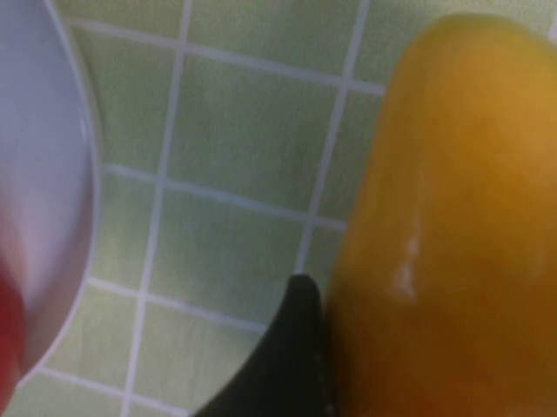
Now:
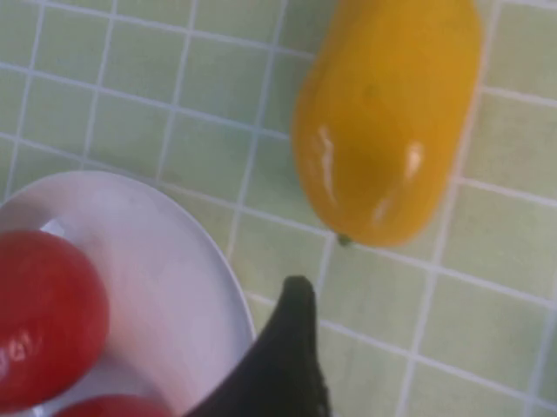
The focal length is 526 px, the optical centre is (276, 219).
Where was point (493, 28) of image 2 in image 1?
out of view
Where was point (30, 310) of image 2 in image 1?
out of view
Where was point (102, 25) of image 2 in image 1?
out of view
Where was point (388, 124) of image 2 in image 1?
out of view
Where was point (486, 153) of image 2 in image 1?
out of view
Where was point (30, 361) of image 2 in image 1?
out of view
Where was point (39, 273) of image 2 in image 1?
out of view
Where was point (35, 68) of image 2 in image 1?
out of view
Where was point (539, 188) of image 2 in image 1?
out of view
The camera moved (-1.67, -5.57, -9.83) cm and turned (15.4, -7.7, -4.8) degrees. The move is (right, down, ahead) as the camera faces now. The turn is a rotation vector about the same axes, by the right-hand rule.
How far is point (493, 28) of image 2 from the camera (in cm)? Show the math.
Same point in image 1: out of view, so can't triangulate
Depth by eye: about 22.6 cm
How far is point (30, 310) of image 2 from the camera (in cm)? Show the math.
Same point in image 1: out of view, so can't triangulate
Depth by eye: about 22.4 cm
